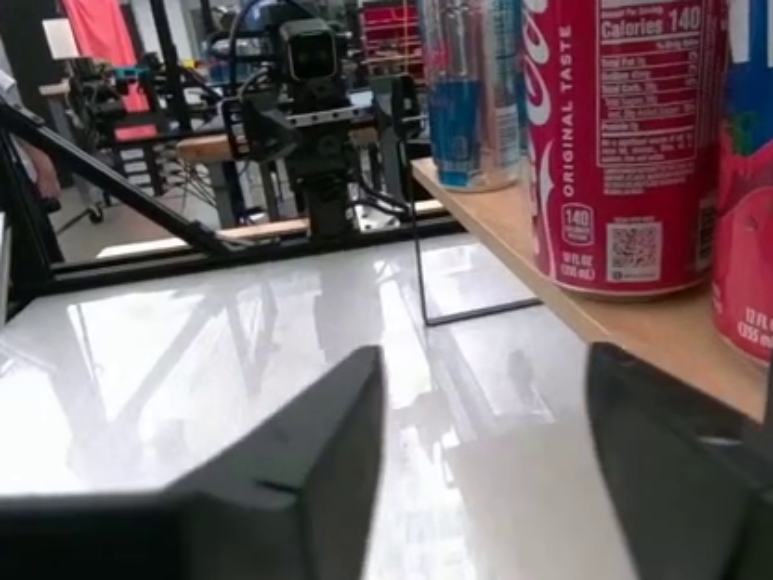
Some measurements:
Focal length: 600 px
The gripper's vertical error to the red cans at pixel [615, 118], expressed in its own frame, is 3.8 cm up.
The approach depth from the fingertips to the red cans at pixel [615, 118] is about 10.4 cm.
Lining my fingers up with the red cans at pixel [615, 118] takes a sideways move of 4.9 cm right.
